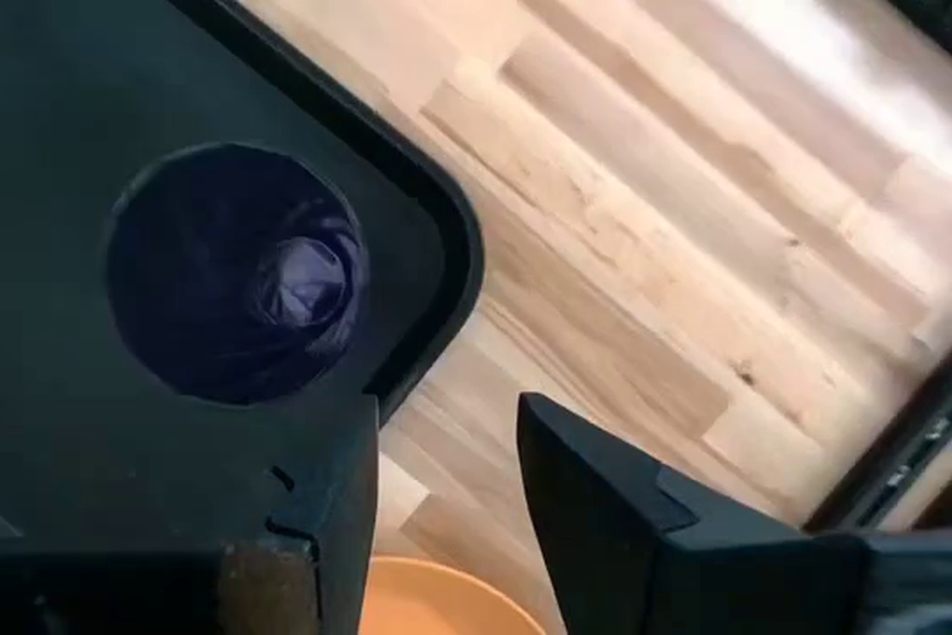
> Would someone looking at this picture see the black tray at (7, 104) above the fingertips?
Yes.
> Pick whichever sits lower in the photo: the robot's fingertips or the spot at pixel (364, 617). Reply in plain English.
In the photo, the spot at pixel (364, 617) appears lower than the robot's fingertips.
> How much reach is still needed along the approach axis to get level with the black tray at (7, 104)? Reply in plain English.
That'd be 269 mm.
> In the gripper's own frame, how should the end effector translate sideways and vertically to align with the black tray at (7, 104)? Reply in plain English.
Shift 248 mm to the left and 56 mm up.
